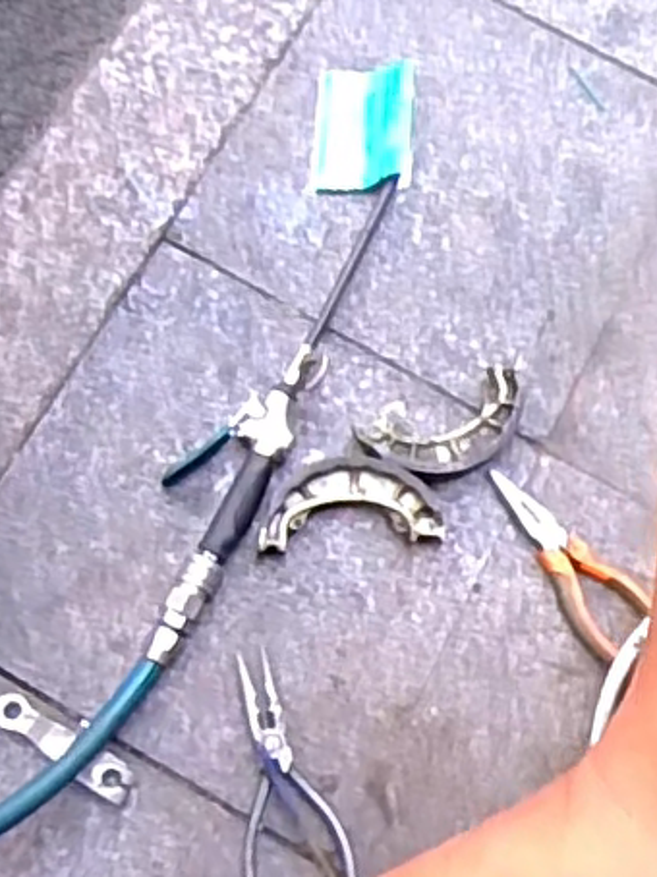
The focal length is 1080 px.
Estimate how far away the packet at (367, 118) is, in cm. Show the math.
Edges: (360, 70), (360, 192)
Actual size parallel to the image plane ~ 8.7 cm
Size in pixels = 192 - 70 = 122 px
Distance = focal length * actual size / size in pixels = 1080 * 8.7 / 122 = 77.0 cm
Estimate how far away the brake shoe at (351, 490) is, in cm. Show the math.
Edges: (258, 534), (444, 520)
Actual size parallel to the image plane ~ 12.0 cm
Size in pixels = sqrt((444 - 258)**2 + (534 - 520)**2) = 187 px
Distance = focal length * actual size / size in pixels = 1080 * 12.0 / 187 = 69.3 cm
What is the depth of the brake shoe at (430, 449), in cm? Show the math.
Edges: (359, 446), (519, 384)
Actual size parallel to the image plane ~ 11.3 cm
Size in pixels = sqrt((519 - 359)**2 + (446 - 384)**2) = 172 px
Distance = focal length * actual size / size in pixels = 1080 * 11.3 / 172 = 71.0 cm
